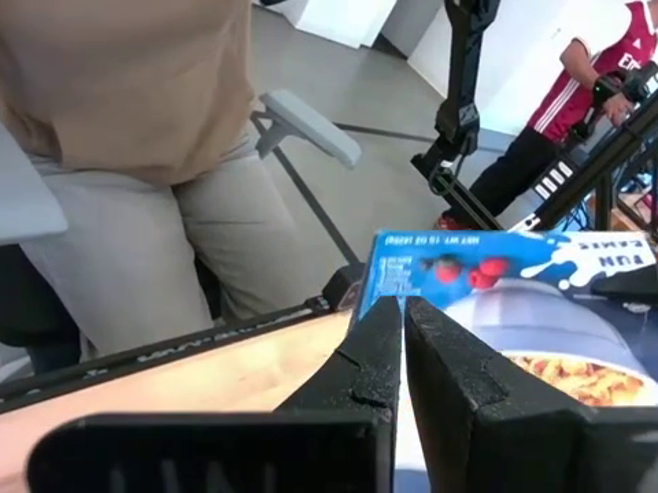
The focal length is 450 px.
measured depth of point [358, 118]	312.5 centimeters.
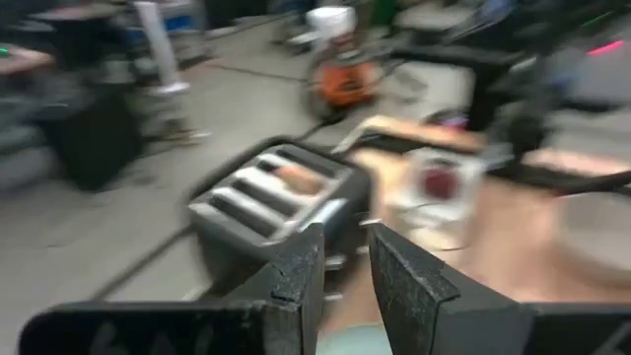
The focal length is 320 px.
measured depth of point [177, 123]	287.8 centimeters.
